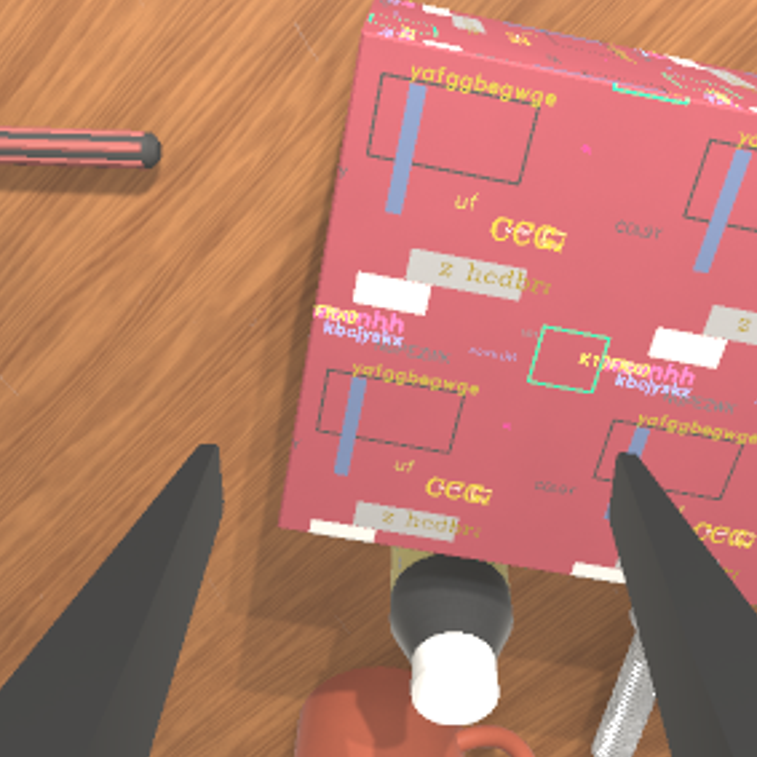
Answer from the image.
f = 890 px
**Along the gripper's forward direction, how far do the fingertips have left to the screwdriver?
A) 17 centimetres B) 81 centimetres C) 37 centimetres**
A

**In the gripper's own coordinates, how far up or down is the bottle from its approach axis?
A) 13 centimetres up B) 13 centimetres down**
B

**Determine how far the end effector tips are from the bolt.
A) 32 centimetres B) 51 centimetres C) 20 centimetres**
A

